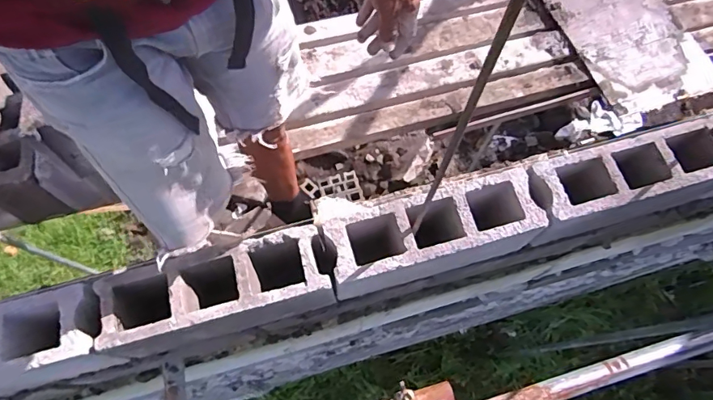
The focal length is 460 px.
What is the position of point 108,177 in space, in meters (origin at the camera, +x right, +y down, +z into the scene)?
(-0.331, -0.031, 0.613)

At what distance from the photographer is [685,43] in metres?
1.442

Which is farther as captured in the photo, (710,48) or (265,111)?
(710,48)

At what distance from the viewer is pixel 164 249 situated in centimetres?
73.7

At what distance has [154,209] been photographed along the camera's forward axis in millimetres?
665

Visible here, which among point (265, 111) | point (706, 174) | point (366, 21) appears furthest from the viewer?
point (706, 174)

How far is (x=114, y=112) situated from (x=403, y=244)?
1.772ft

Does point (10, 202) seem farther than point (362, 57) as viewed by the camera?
No

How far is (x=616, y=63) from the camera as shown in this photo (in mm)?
1416

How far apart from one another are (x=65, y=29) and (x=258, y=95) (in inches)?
15.13

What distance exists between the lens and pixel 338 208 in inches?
52.65

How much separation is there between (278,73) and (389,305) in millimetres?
753

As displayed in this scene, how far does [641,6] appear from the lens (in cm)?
151.4

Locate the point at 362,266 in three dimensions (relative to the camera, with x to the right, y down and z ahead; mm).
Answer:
(10, 119, 844)

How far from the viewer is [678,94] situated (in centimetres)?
138.1

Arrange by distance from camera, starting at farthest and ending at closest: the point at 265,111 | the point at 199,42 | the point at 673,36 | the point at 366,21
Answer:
the point at 673,36, the point at 265,111, the point at 366,21, the point at 199,42

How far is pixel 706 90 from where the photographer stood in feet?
4.440

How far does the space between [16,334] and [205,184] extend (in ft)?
1.567

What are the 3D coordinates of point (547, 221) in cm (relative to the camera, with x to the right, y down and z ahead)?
(35.9, 3.9, 88.1)

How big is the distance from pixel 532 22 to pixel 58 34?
1464mm

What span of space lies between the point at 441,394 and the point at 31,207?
3.620 ft

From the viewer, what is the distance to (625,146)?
3.122 ft

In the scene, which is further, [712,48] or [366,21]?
[712,48]
